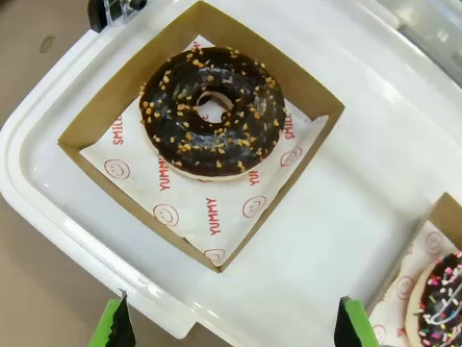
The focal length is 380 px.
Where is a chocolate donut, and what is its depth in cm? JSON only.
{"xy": [206, 150], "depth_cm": 21.8}
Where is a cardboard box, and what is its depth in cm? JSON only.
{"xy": [203, 20], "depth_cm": 25.2}
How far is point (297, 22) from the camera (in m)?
0.285
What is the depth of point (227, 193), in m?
0.252
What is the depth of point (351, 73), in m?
0.283
